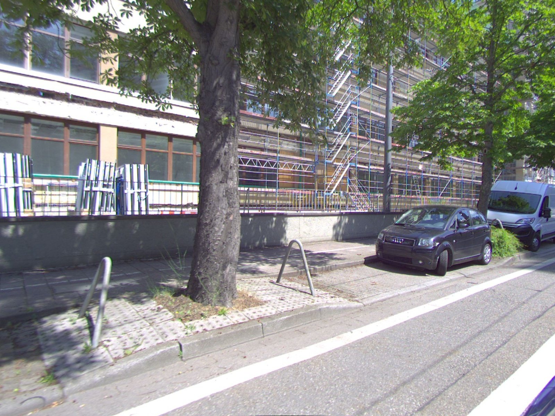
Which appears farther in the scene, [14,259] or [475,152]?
[475,152]

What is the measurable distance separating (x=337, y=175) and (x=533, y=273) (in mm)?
18516

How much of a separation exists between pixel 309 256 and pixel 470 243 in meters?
3.91

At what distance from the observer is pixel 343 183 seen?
26.1m

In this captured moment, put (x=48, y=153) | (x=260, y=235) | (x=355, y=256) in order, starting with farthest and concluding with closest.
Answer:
(x=48, y=153) > (x=260, y=235) > (x=355, y=256)

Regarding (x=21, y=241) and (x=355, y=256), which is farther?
(x=355, y=256)

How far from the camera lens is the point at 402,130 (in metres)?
12.0

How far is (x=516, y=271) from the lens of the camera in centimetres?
792

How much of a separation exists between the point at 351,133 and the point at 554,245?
13511 millimetres

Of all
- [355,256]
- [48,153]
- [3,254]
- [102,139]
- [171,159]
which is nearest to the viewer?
[3,254]

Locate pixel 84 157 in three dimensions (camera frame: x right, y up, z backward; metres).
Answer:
(-11.24, 2.86, -20.52)

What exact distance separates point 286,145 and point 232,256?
1476cm

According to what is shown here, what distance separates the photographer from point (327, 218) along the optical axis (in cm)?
1190

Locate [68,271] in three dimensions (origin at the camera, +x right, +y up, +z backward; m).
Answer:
(-3.93, -1.14, -6.65)

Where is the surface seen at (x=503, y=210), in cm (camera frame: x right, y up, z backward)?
(820, -10, -1220)

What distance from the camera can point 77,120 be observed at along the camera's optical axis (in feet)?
50.4

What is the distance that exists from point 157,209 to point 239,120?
465cm

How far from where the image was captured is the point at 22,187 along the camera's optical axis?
434 inches

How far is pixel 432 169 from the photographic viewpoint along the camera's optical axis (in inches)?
1333

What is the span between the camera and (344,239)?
40.4ft

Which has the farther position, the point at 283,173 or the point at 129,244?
the point at 283,173

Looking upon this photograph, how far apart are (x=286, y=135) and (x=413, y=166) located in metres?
15.5

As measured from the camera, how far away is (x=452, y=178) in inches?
1322
